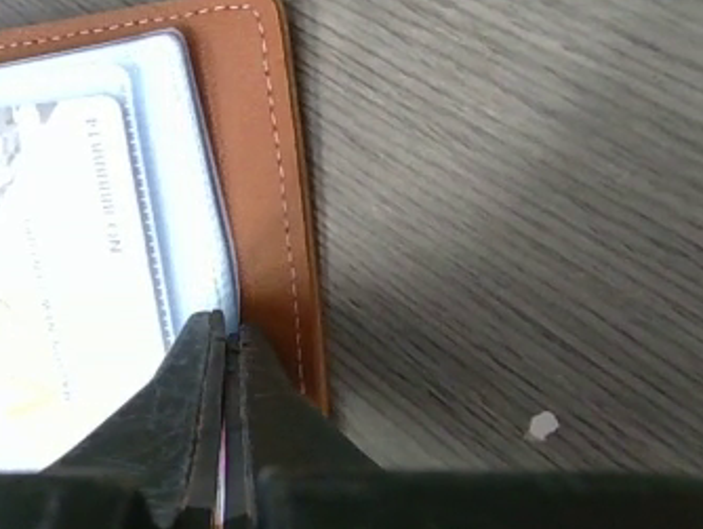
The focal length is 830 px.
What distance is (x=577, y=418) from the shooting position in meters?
0.123

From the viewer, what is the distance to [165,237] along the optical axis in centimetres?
14.2

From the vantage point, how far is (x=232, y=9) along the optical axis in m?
0.131

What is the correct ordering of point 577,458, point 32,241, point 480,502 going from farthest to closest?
point 32,241
point 577,458
point 480,502

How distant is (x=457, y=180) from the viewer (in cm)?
12.5

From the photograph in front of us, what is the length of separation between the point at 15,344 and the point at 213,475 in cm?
9.1

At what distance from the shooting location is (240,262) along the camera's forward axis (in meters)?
0.142

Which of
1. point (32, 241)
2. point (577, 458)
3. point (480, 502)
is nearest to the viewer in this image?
point (480, 502)

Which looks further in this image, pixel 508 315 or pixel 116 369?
pixel 116 369

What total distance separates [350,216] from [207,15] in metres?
0.040

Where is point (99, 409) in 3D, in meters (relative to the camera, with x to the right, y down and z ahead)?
(-0.049, 0.028, 0.156)

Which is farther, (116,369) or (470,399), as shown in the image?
(116,369)

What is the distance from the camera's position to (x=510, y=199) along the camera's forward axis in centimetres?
12.1

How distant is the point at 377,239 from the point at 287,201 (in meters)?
0.016

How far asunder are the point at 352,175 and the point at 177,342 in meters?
0.039

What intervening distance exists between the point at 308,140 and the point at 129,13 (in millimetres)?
40

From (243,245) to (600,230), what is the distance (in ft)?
0.190

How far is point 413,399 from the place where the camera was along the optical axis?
137mm

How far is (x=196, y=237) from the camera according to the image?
141mm

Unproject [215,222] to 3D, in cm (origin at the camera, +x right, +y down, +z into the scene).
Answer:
(-2.3, -0.7, 13.9)

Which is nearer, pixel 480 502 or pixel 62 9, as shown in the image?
pixel 480 502

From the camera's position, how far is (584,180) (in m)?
0.115

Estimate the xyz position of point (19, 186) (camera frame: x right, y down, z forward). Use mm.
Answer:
(-59, -14, 140)
